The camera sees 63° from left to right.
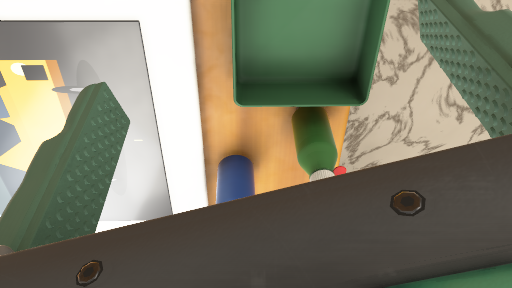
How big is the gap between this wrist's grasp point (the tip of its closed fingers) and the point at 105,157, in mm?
62

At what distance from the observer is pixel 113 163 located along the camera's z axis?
143 millimetres

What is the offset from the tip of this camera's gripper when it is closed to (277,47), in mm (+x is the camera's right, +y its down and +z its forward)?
(22, -72, 294)

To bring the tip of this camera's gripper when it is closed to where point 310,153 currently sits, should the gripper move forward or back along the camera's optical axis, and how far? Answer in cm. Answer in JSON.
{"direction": "forward", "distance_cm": 28.7}

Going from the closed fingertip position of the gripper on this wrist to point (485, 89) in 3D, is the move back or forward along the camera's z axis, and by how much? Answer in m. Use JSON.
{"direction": "back", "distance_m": 0.051}

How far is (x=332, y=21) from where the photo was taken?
42.7 cm

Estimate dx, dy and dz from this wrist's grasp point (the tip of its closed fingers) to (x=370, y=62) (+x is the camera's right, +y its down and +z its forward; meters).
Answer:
(0.113, -0.051, 0.268)

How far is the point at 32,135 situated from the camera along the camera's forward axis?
0.493 m

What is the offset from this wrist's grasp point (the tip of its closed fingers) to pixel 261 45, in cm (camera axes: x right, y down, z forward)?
(0.5, -7.4, 29.1)

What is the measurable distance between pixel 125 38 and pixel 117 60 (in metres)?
0.028

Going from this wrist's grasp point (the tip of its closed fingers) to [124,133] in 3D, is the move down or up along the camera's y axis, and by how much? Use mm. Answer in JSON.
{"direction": "down", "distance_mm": 26}

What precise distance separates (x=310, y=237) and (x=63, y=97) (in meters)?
0.461

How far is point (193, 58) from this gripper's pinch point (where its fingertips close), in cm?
30.5

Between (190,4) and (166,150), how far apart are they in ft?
0.617

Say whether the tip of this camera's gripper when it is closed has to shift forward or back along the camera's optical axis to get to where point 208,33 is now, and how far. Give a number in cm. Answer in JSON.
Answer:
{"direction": "forward", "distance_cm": 28.4}

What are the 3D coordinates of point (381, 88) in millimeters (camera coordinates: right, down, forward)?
(416, -184, 1392)

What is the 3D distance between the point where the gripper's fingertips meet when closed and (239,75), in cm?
31.7

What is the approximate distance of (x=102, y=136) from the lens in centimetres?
14.1

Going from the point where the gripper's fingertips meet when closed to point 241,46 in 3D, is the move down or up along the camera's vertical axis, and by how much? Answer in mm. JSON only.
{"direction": "up", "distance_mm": 73}

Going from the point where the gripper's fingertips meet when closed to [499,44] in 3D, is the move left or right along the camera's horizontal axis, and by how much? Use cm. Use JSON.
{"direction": "right", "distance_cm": 5.6}
